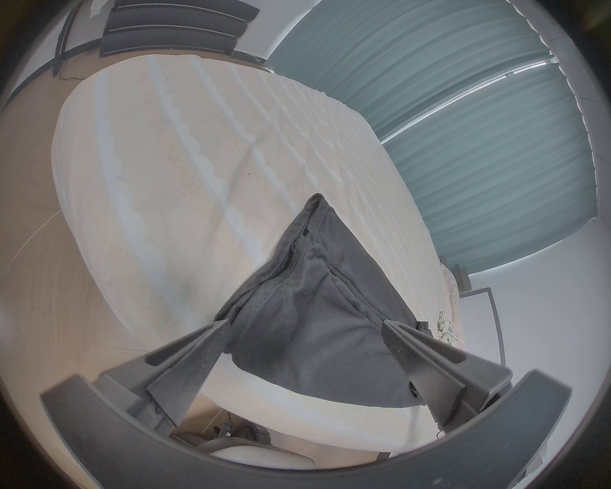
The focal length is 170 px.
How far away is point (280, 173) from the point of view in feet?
0.68

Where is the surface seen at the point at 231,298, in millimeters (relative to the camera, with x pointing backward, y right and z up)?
(-118, -56, -42)

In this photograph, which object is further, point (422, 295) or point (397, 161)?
point (397, 161)

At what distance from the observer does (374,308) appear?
0.757 feet

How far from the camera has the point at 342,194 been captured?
0.30 metres

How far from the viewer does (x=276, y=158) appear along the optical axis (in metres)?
0.21

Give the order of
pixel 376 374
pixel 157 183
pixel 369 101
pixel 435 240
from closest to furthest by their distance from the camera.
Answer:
pixel 157 183, pixel 376 374, pixel 369 101, pixel 435 240

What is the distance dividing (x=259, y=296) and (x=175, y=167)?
13.5 centimetres

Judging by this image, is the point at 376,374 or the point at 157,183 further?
the point at 376,374

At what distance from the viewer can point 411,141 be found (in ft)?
3.82

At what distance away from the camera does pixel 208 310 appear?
10.5cm

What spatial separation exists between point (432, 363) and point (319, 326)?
4.87 inches

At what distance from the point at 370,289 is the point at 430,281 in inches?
27.23

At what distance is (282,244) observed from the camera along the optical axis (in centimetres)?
16.7

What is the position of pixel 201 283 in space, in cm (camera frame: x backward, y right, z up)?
(-10.8, -7.6, -2.9)

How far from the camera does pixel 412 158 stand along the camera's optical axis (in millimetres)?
1246

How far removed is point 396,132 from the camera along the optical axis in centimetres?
119.0

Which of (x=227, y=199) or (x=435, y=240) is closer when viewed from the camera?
(x=227, y=199)

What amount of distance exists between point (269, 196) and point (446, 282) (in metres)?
1.72

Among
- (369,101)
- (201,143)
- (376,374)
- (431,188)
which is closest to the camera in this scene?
(201,143)

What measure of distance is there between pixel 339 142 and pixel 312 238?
1.187ft

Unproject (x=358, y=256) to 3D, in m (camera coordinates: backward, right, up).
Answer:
(-0.242, 0.080, -0.018)

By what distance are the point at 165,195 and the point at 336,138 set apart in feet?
1.46
